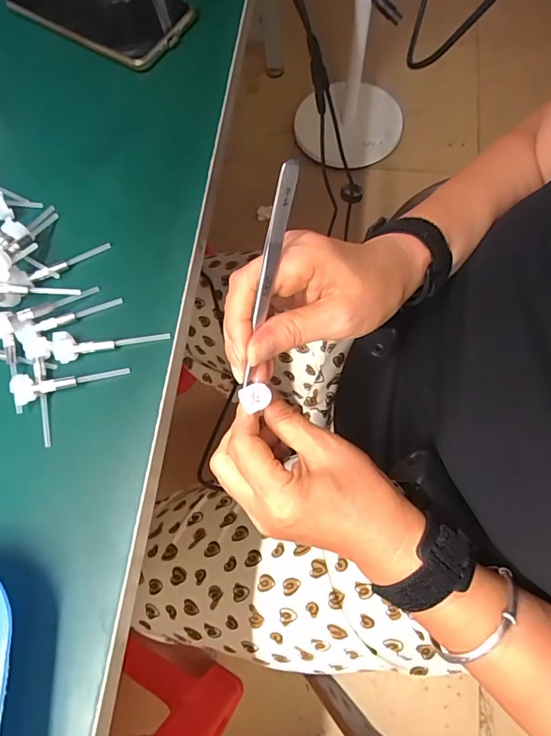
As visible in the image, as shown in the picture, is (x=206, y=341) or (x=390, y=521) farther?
(x=206, y=341)

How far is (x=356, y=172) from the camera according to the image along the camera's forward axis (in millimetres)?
1133

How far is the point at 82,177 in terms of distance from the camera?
1.091 ft

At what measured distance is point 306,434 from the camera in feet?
0.865

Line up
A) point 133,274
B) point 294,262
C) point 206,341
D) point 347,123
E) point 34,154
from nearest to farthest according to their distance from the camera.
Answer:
point 294,262
point 133,274
point 34,154
point 206,341
point 347,123

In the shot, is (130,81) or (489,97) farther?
(489,97)

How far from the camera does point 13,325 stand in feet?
0.894

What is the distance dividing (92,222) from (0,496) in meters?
0.191

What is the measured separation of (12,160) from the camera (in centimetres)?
33.1

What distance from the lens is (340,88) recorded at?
3.802 feet

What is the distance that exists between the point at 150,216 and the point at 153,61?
141 millimetres

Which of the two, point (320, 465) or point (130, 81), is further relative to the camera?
point (130, 81)

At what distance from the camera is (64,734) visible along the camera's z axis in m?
0.218

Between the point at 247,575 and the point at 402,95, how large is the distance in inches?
48.77

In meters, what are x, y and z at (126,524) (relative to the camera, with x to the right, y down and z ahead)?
(-0.083, 0.087, 0.245)

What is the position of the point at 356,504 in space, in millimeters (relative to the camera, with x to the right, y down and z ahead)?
(45, 75, 243)

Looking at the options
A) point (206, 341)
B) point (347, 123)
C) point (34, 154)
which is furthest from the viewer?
point (347, 123)

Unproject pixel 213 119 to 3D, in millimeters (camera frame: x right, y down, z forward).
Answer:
(-47, -188, 331)

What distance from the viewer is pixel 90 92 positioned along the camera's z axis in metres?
0.359

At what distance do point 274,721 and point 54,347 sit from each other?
0.905 meters

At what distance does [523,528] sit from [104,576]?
0.785 feet

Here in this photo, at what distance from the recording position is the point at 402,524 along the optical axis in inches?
9.77

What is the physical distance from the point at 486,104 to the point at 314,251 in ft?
4.232
